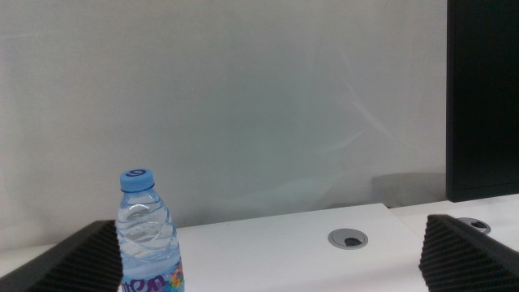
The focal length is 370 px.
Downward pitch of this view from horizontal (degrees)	15
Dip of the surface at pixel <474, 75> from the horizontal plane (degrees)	90
